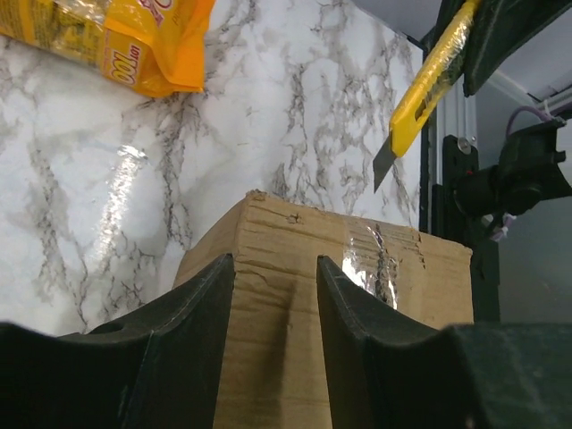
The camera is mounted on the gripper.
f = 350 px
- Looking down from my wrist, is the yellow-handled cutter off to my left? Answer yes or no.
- No
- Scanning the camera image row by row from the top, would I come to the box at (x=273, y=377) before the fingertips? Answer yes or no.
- No
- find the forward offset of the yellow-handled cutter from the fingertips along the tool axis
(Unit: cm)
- Approx. 7.5 cm
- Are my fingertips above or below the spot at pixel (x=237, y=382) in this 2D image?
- Above
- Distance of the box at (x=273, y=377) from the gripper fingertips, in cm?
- Approx. 4.7 cm
